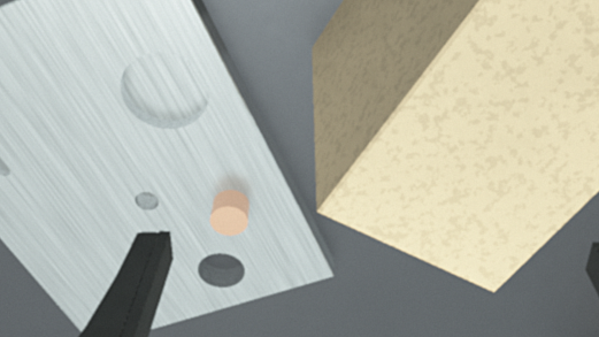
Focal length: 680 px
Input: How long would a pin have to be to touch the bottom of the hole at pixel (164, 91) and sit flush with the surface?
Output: ~6 millimetres
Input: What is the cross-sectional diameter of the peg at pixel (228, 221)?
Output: ~15 millimetres
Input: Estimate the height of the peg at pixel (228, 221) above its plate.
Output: ~10 millimetres
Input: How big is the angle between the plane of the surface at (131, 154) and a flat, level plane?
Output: ~0°
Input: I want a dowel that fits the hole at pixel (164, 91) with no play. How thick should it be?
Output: ~32 millimetres
